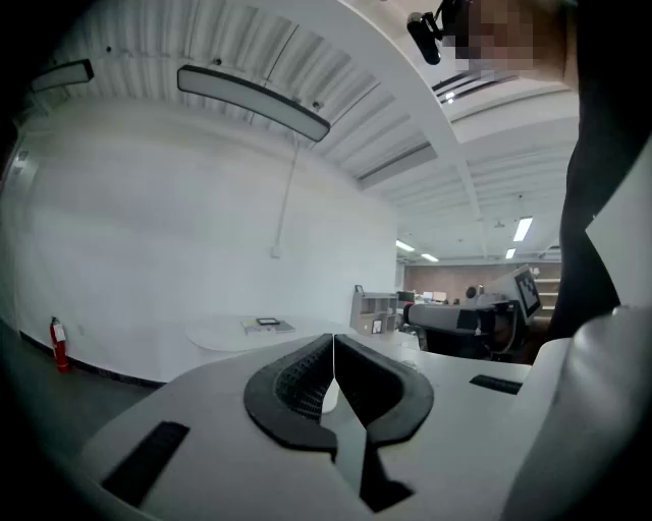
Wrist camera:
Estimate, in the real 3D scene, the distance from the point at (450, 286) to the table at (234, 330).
Between the point at (450, 286) and the table at (234, 330), the distance is 639.1cm.
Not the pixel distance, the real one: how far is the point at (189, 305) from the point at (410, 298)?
The direct distance between the point at (189, 305) and the point at (410, 298) works out to 426.7cm.
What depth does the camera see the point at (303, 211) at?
The distance between the lens and the point at (303, 211) is 152.0cm.
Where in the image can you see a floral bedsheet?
I can't see the floral bedsheet here.
